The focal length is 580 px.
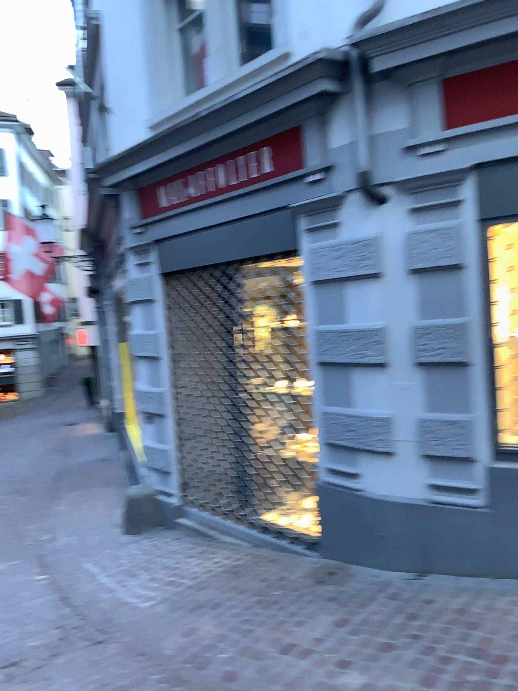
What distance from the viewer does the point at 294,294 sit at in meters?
4.25

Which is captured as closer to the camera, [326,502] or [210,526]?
[326,502]

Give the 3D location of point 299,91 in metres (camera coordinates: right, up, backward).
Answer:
(0.25, 1.49, -3.48)

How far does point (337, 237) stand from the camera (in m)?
3.65

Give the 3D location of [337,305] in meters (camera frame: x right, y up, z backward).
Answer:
(0.51, 0.21, -3.68)

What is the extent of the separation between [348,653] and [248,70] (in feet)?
11.8

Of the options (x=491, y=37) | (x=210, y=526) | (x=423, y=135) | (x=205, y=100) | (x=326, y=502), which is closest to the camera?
(x=491, y=37)

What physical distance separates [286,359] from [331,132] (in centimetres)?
165

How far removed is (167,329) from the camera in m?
4.89

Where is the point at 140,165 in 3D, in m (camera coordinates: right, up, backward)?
(-0.98, 1.45, -4.82)

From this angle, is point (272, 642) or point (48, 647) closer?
point (272, 642)

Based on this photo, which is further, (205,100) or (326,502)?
(205,100)

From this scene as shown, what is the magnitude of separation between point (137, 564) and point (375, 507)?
1922 millimetres

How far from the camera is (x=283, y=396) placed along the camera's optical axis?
14.5 ft

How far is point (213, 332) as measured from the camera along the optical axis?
4.62 meters

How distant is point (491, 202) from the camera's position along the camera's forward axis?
310 centimetres

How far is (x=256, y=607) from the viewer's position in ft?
10.9

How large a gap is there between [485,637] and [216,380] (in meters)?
2.66

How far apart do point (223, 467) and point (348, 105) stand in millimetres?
2897

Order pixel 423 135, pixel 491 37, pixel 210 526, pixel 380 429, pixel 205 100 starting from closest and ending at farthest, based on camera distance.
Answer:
pixel 491 37 → pixel 423 135 → pixel 380 429 → pixel 205 100 → pixel 210 526

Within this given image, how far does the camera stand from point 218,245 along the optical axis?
4500 millimetres

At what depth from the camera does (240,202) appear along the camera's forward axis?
417 centimetres

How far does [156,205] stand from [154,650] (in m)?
3.40
